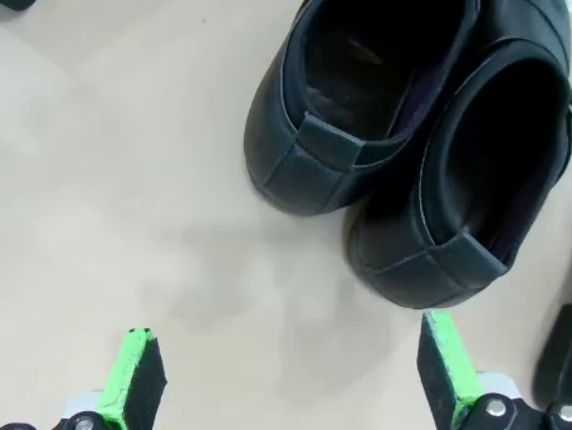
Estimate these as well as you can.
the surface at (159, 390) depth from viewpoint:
13 cm
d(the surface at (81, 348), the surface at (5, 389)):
6 cm
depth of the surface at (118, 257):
24 cm
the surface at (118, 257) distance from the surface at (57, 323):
5 cm
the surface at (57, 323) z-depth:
23 cm
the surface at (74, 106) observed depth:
24 cm
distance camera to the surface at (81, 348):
23 cm
